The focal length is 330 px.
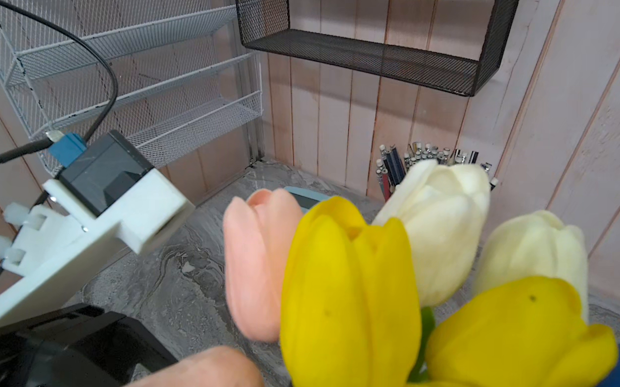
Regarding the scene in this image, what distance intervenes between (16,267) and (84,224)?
0.104ft

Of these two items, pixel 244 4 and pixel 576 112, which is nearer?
pixel 576 112

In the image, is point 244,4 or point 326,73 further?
point 326,73

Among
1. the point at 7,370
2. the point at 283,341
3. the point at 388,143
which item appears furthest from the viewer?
the point at 388,143

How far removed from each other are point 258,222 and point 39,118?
490mm

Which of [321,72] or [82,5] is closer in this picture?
[82,5]

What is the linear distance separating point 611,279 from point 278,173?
581 mm

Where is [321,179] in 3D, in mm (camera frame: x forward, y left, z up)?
(702, -24, 27)

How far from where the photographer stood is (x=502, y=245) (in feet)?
0.343

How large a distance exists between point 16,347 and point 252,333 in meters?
0.095

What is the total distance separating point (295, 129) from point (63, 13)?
413 millimetres

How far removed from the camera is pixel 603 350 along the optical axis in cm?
7.1

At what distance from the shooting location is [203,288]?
48.1cm

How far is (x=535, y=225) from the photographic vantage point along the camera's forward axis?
10.1 centimetres

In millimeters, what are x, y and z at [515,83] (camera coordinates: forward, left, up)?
(441, -271, 134)

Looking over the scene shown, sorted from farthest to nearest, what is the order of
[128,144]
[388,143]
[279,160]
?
[279,160] → [388,143] → [128,144]

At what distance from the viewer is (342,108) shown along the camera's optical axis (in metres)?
0.631

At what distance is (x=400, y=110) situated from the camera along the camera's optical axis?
1.834 ft

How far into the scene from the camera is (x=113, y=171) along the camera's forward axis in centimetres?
14.7

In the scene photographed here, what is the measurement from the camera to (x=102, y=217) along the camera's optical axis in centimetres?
14.1

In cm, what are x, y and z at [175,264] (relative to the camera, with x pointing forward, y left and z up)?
(52.0, 21.3, -10.5)

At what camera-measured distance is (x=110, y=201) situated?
0.145m

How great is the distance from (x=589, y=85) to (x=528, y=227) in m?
0.415
